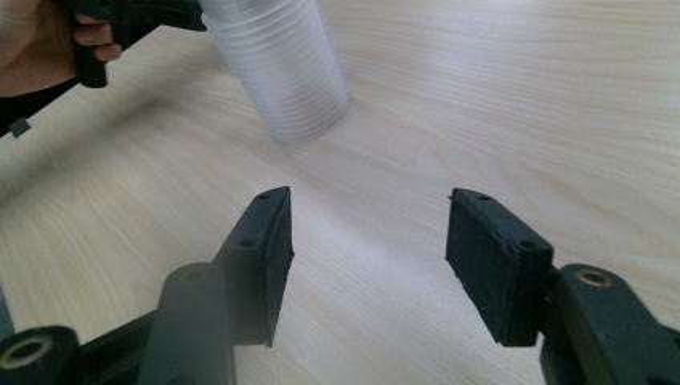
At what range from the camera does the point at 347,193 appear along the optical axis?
216 mm

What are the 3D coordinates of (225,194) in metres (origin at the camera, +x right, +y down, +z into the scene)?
(-0.081, 0.002, 0.248)

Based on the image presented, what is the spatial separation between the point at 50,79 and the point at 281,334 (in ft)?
1.056

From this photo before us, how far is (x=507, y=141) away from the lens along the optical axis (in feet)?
0.668

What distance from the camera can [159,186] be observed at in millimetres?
276

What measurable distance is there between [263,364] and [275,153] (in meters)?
0.145

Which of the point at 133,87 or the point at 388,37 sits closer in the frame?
the point at 388,37

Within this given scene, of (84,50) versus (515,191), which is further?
(84,50)

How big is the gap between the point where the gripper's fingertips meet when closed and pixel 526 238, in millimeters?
50

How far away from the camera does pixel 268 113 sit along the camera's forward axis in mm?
247

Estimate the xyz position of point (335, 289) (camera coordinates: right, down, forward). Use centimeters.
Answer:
(-0.2, 5.0, 18.0)

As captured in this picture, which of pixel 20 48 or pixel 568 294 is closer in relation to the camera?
pixel 568 294

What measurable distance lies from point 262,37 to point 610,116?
0.201 metres

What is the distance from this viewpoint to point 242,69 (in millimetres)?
223

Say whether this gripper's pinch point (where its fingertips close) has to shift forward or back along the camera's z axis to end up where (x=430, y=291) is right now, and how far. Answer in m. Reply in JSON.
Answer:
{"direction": "forward", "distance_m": 0.053}

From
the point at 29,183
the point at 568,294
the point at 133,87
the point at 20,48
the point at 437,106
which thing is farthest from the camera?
the point at 133,87

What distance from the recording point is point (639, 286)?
0.465 feet

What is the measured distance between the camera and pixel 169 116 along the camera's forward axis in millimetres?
341

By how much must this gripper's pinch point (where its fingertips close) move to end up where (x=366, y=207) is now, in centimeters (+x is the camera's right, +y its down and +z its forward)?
(0.7, 0.3, 9.3)

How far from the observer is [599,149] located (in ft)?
0.601

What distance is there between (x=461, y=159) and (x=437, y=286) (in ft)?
0.262

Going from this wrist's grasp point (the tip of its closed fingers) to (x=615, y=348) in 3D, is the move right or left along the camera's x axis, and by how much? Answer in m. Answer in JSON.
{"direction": "right", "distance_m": 0.031}

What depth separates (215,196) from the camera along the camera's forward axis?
9.84 inches

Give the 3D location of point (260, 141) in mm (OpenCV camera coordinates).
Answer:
(-62, -39, 273)

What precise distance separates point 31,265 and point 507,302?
0.334 metres

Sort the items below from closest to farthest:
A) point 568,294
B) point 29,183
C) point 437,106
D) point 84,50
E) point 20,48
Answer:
point 568,294, point 437,106, point 20,48, point 84,50, point 29,183

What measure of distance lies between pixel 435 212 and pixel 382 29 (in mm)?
207
